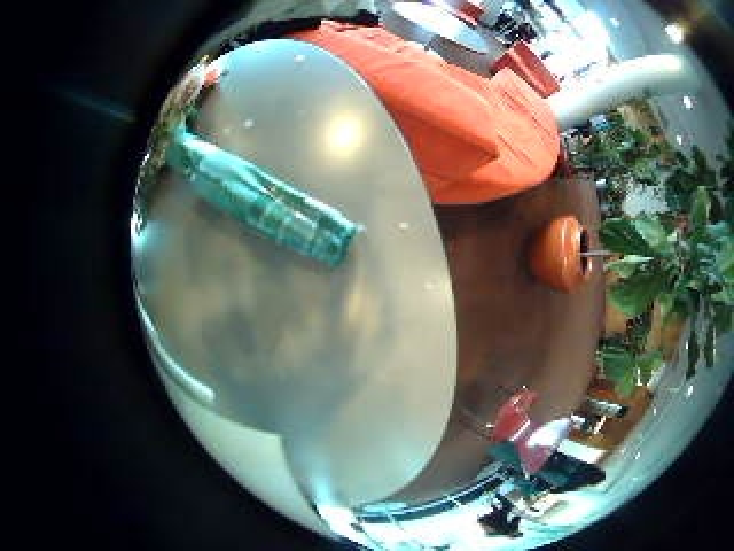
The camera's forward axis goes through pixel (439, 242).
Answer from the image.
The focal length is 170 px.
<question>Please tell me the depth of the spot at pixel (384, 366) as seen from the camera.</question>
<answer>about 0.137 m</answer>
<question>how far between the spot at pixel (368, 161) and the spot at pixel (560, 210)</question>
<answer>about 2.577 m</answer>
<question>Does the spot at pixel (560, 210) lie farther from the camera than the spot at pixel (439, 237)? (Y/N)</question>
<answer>Y</answer>
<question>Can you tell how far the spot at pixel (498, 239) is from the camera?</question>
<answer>about 1.330 m</answer>
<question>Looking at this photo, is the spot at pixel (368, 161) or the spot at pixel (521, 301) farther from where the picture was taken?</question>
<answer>the spot at pixel (521, 301)</answer>
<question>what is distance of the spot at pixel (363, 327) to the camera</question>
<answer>about 0.134 m</answer>
